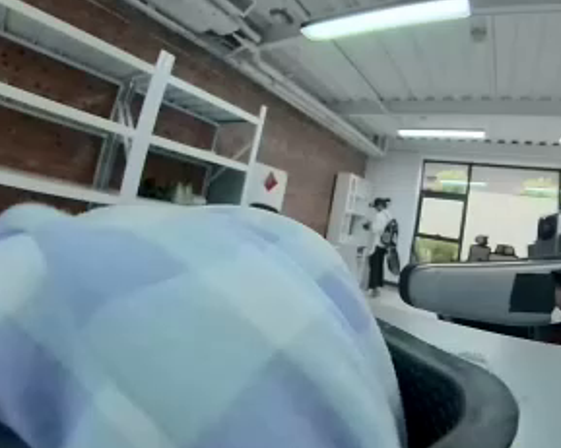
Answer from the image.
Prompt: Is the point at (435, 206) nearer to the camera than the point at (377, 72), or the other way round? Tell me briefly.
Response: The point at (377, 72) is closer to the camera.

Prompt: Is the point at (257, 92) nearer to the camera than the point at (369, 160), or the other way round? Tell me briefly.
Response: The point at (257, 92) is closer to the camera.

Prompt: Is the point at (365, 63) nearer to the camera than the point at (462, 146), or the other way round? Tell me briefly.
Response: The point at (365, 63) is closer to the camera.

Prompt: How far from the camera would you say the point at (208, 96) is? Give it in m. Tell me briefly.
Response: Around 2.04 metres.

